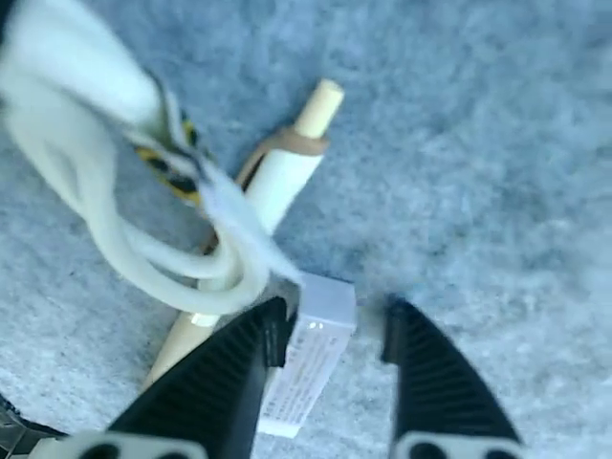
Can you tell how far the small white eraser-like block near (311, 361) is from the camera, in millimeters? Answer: 117 mm or so.
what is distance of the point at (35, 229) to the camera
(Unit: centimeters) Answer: The point at (35, 229) sits about 12.3 cm away.
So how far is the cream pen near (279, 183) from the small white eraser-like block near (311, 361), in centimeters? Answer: Roughly 5.1 cm.
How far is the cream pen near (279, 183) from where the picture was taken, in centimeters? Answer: I'd say 9.5 cm.
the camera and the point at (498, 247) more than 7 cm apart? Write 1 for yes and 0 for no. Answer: 1
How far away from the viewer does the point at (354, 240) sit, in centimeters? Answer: Approximately 10.8 cm.
